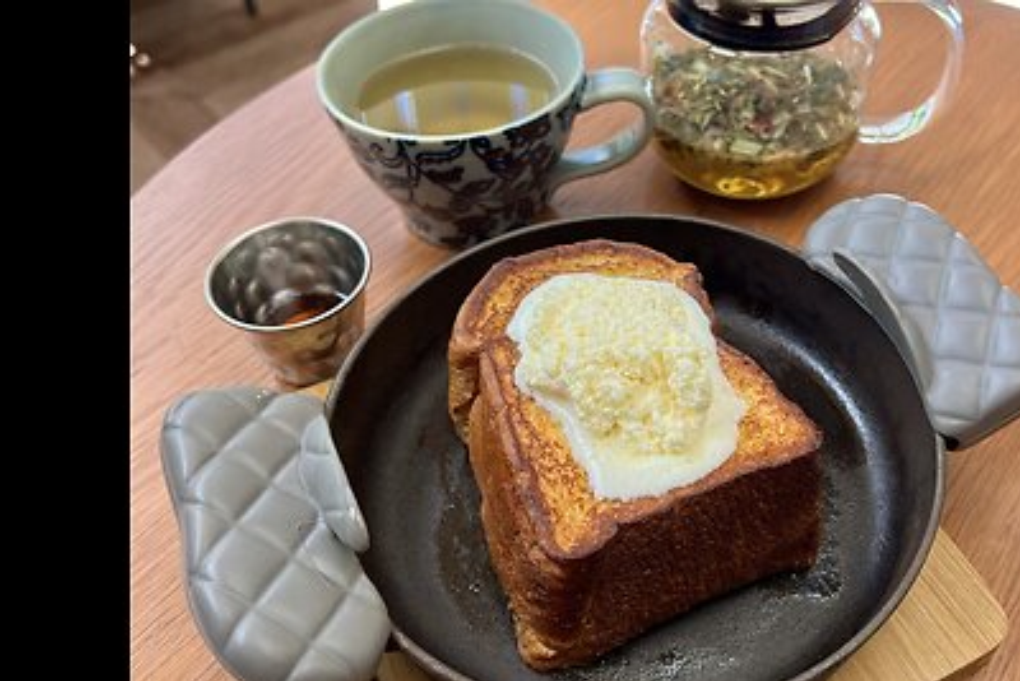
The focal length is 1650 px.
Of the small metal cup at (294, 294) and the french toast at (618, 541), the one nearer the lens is the french toast.
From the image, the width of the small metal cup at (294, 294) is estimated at 5.7 centimetres.
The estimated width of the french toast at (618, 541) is 10.1 centimetres.
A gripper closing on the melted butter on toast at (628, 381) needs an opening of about 5.6 centimetres.
